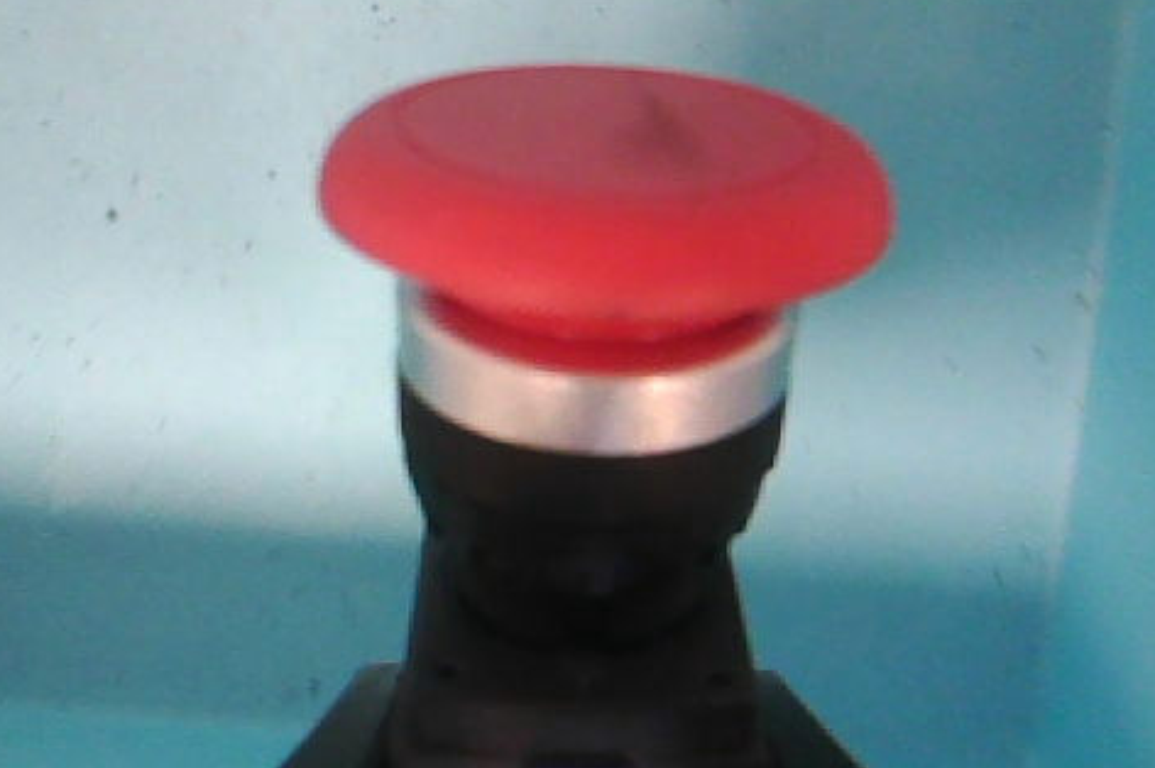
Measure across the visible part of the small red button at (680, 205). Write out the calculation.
Actual span ≈ 4.0 cm
Edges: (321, 205), (889, 205)
Span in pixels = 889 − 321 = 568 px
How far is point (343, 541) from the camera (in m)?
0.218
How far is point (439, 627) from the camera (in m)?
0.098
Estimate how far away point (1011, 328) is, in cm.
20.8
